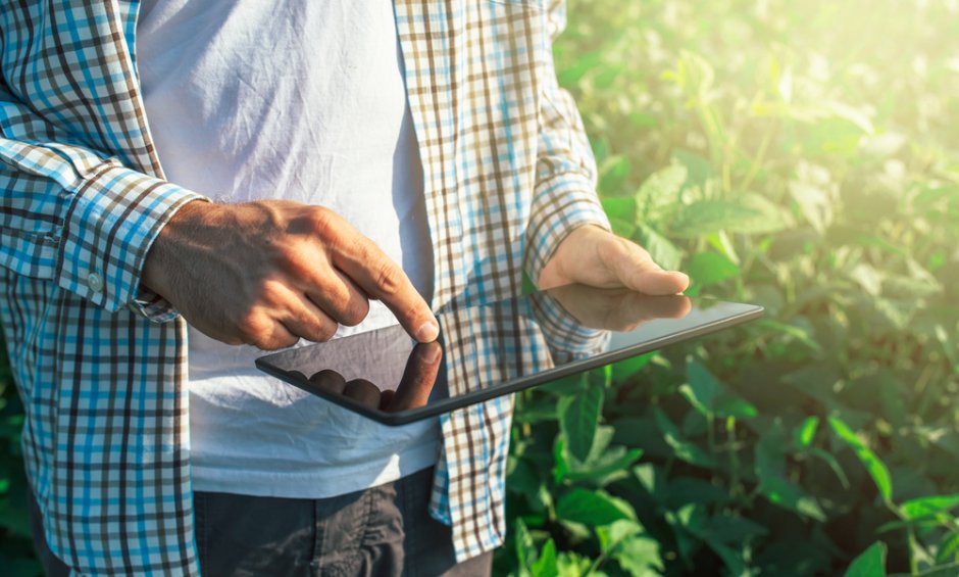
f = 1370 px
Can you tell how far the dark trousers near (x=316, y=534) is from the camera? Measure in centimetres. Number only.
93.7
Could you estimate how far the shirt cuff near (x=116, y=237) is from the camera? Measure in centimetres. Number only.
79.9
